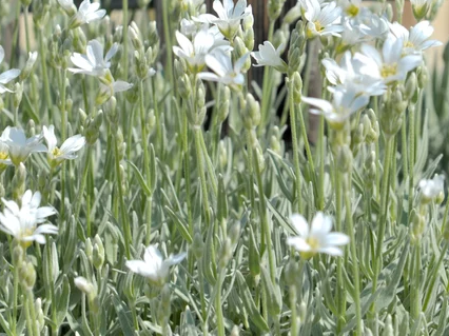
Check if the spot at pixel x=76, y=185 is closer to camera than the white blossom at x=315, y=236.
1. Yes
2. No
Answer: 2
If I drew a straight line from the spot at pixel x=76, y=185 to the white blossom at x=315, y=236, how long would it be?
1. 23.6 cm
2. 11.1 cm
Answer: 2
